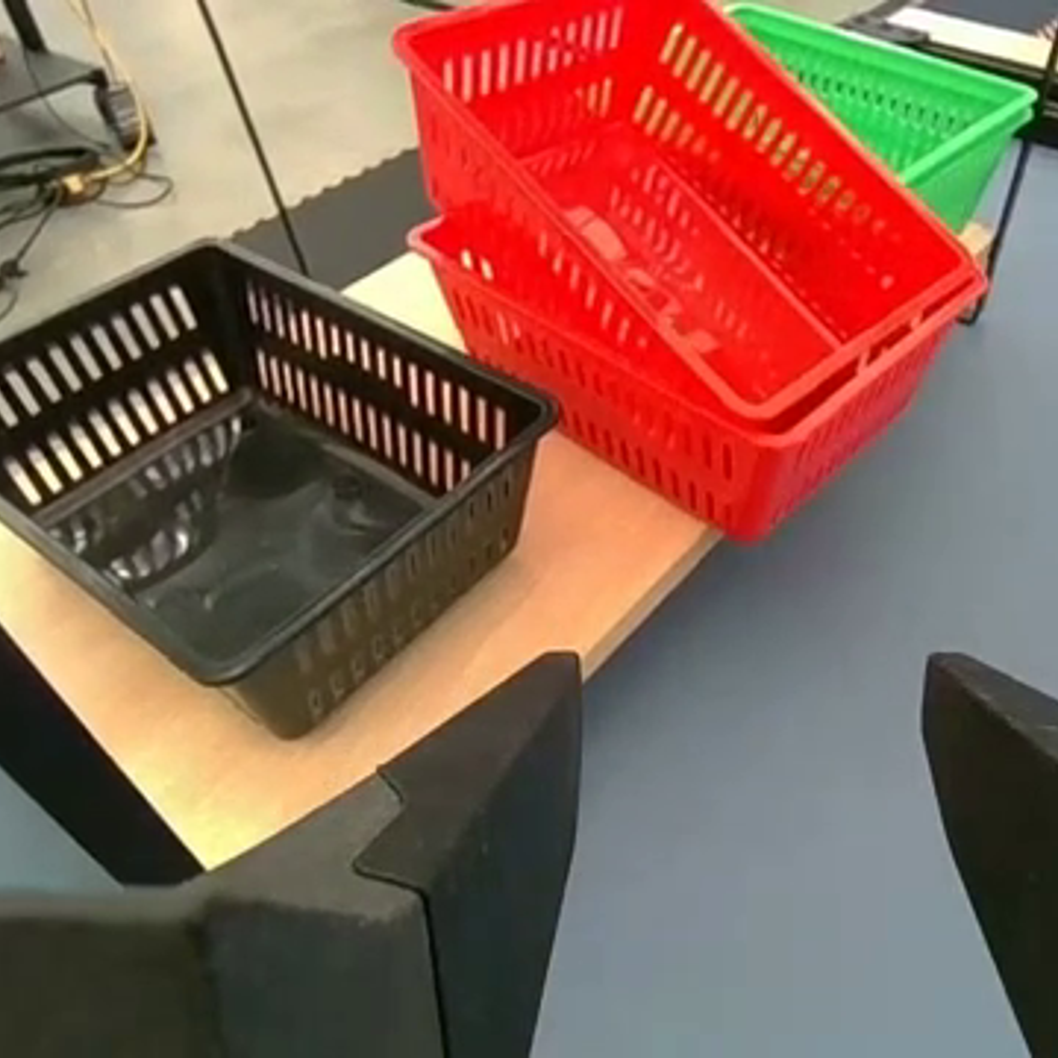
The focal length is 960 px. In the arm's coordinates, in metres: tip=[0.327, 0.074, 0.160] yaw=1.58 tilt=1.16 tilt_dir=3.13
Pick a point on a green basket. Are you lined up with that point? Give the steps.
Green basket: at (930, 113)
Where the gripper would land if lowered straight down: below the picture
Gap right in the picture ≈ 0.105 m
Gap up in the picture ≈ 0.349 m
Picture right, in the arm's axes = (cos(yaw), sin(yaw)) = (cos(1.58), sin(1.58)) = (-0.009, 1.000)
Picture up, in the arm's axes = (-sin(yaw), cos(yaw)) = (-1.000, -0.009)
Move = gap right × picture right + gap up × picture up = 0.105 × (-0.009, 1.000) + 0.349 × (-1.000, -0.009) = (-0.350, 0.102) m
Target = tip + move = (0.327, 0.074) + (-0.350, 0.102) = (-0.023, 0.176) m
Length of the move = √((-0.350)² + 0.102²) = 0.365 m
Lined up (within 0.02 m)? 0.365 ≥ 0.02, so no
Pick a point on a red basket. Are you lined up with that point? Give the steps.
Red basket: at (715, 218)
Where the gripper would land if lowered straight down: below the picture
Gap right in the picture ≈ 0.013 m
Gap up in the picture ≈ 0.274 m
Picture right, in the arm's axes = (cos(yaw), sin(yaw)) = (cos(1.58), sin(1.58)) = (-0.009, 1.000)
Picture up, in the arm's axes = (-sin(yaw), cos(yaw)) = (-1.000, -0.009)
Move = gap right × picture right + gap up × picture up = 0.013 × (-0.009, 1.000) + 0.274 × (-1.000, -0.009) = (-0.274, 0.011) m
Target = tip + move = (0.327, 0.074) + (-0.274, 0.011) = (0.053, 0.085) m
Length of the move = √((-0.274)² + 0.011²) = 0.274 m
Lined up (within 0.02 m)? 0.274 ≥ 0.02, so no
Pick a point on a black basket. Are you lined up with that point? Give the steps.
Black basket: at (257, 459)
Where the gripper would land if lowered straight down: below the picture
Gap right in the picture ≈ -0.141 m
Gap up in the picture ≈ 0.183 m
Picture right, in the arm's axes = (cos(yaw), sin(yaw)) = (cos(1.58), sin(1.58)) = (-0.009, 1.000)
Picture up, in the arm's axes = (-sin(yaw), cos(yaw)) = (-1.000, -0.009)
Move = gap right × picture right + gap up × picture up = -0.141 × (-0.009, 1.000) + 0.183 × (-1.000, -0.009) = (-0.182, -0.143) m
Target = tip + move = (0.327, 0.074) + (-0.182, -0.143) = (0.145, -0.069) m
Length of the move = √((-0.182)² + (-0.143)²) = 0.231 m
Lined up (within 0.02 m)? 0.231 ≥ 0.02, so no
